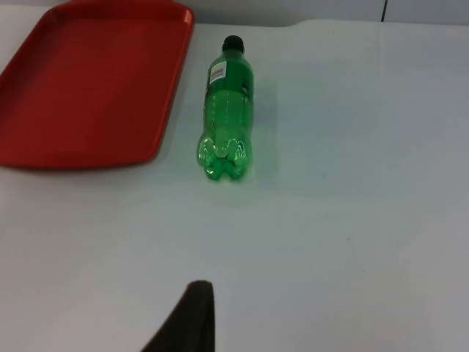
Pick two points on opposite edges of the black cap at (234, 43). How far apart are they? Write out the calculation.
Actual size ~ 2.6 cm
Endpoints: (224, 42), (243, 44)
Size in the image = sqrt((243 - 224)**2 + (44 - 42)**2) = 19 px
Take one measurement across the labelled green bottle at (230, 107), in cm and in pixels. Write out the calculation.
Actual size ~ 5.8 cm
Endpoints: (204, 107), (252, 108)
Size in the image = sqrt((252 - 204)**2 + (108 - 107)**2) = 48 px
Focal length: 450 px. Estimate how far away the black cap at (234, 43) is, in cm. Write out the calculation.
Depth = focal length * actual size / size in the image = 450 * 2.6 / 19 = 61.6 cm
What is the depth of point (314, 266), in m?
0.434
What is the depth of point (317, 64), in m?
0.644
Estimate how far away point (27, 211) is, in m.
0.499
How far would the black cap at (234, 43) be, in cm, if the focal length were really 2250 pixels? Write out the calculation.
Depth = focal length * actual size / size in the image = 2250 * 2.6 / 19 = 307.9 cm
